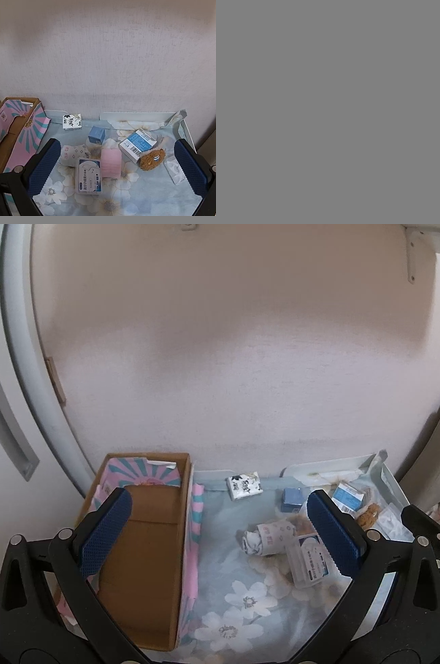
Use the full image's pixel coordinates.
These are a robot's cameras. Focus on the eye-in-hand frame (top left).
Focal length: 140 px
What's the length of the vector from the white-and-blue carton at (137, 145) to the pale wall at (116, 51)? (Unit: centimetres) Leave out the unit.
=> 24.3
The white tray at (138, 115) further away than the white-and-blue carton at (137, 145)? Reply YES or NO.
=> YES
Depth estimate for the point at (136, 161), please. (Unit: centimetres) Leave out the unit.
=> 32.5
